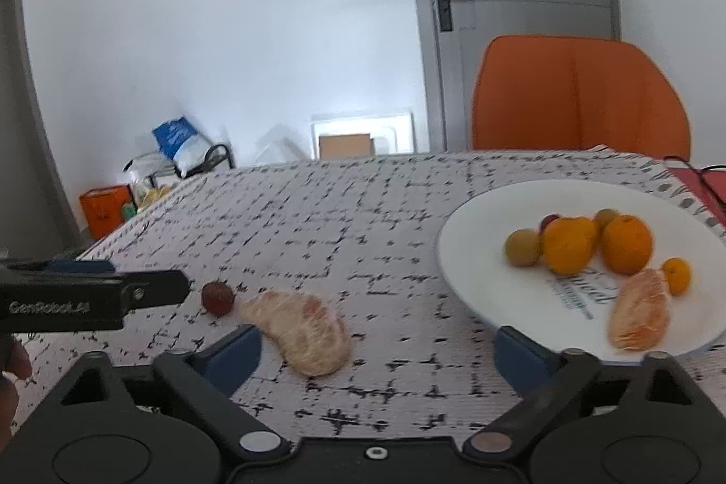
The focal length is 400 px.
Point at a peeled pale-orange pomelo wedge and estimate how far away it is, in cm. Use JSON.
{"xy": [303, 335], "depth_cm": 21.2}
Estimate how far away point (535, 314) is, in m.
0.219
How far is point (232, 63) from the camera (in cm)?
168.8
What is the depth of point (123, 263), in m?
0.345
